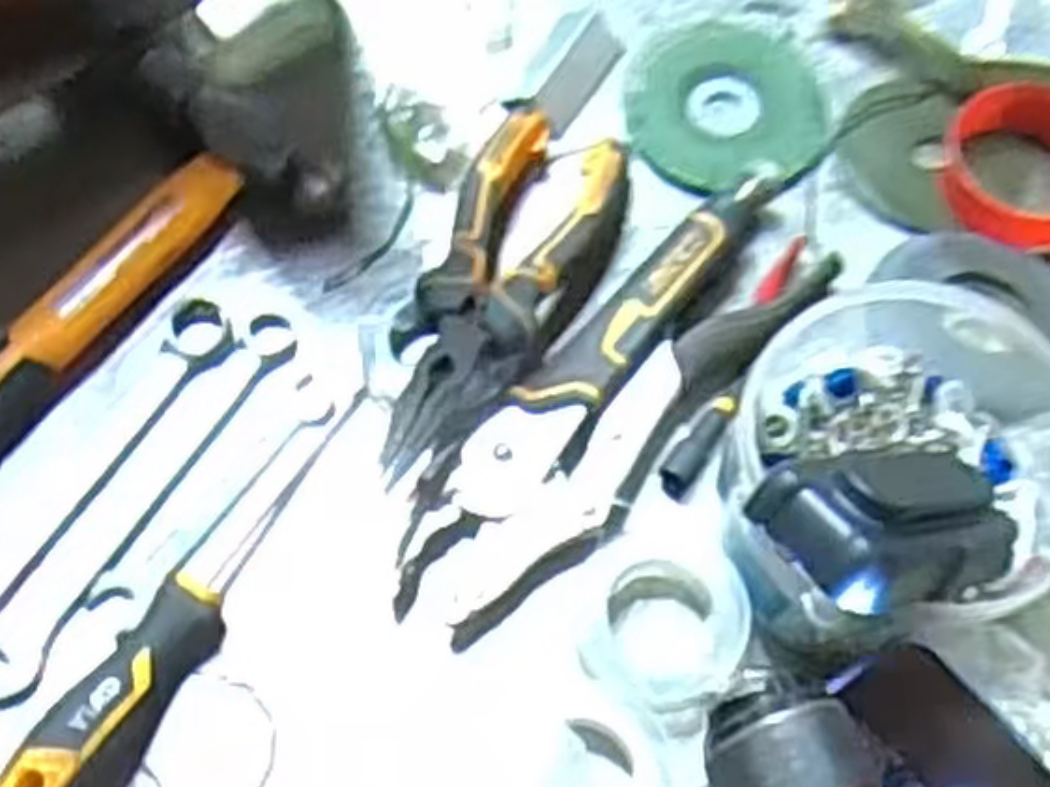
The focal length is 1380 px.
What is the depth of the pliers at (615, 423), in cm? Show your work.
Edges: (431, 629), (820, 261)
True size parallel to the image plane ≈ 20.4 cm
Size in pixels = √((820 - 431)² + (629 - 261)²) = 535 px
Distance from the camera = focal length × true size / size in pixels = 1380 × 20.4 / 535 = 52.6 cm
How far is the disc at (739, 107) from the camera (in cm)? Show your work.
Edges: (623, 106), (827, 106)
True size parallel to the image plane ≈ 8.9 cm
Size in pixels = 827 - 623 = 204 px
Distance from the camera = focal length × true size / size in pixels = 1380 × 8.9 / 204 = 60.2 cm
